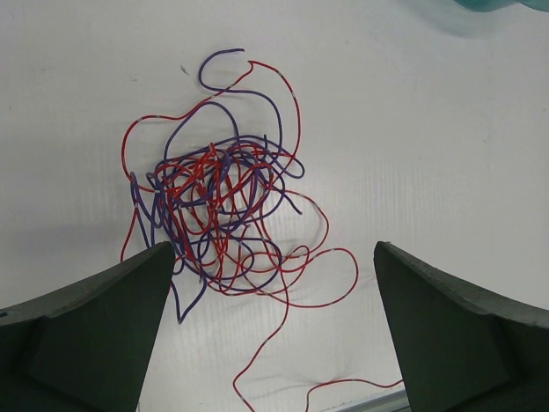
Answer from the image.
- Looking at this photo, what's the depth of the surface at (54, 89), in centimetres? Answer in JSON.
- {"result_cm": 21.0}
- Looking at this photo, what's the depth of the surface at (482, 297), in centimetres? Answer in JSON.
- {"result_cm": 8.5}
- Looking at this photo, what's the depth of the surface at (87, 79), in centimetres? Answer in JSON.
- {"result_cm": 21.5}
